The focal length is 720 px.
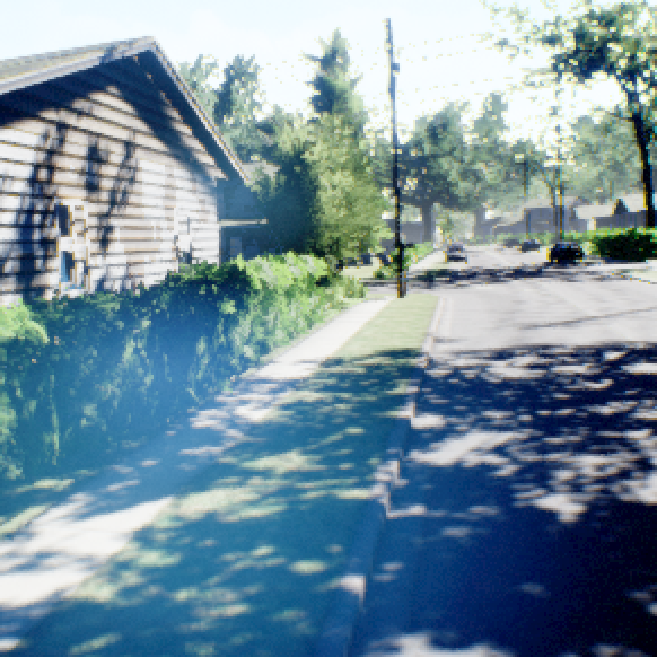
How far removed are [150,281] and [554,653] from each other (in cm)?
1095

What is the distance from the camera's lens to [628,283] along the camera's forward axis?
1445 inches

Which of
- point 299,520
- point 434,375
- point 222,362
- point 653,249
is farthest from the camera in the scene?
point 653,249

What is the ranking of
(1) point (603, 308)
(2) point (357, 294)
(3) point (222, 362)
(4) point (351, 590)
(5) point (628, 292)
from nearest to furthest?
(4) point (351, 590)
(3) point (222, 362)
(1) point (603, 308)
(2) point (357, 294)
(5) point (628, 292)

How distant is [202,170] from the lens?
17.5 meters

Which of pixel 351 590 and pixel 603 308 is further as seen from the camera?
pixel 603 308

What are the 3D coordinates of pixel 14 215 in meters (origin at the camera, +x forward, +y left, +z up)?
(9.61, 4.49, 1.61)

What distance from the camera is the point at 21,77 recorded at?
28.7ft

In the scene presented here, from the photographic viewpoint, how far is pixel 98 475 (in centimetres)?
819

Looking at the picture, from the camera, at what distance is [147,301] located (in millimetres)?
10408

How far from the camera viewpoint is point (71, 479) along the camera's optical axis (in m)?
8.33

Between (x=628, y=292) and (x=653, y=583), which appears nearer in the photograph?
(x=653, y=583)

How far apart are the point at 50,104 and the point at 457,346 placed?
11289mm

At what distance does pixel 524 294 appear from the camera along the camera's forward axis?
3228 cm

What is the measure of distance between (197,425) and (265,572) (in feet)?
16.0

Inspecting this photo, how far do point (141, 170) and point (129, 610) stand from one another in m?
10.4

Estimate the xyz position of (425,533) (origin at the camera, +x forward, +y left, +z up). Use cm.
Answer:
(692, -80, -182)

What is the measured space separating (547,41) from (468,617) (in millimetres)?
57347

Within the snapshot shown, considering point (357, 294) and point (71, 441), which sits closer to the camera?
point (71, 441)

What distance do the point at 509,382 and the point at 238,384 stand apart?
15.8ft

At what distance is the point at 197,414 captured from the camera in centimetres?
1115

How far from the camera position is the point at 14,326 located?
24.3 ft

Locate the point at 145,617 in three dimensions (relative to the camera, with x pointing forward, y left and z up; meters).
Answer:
(5.07, 1.31, -2.01)
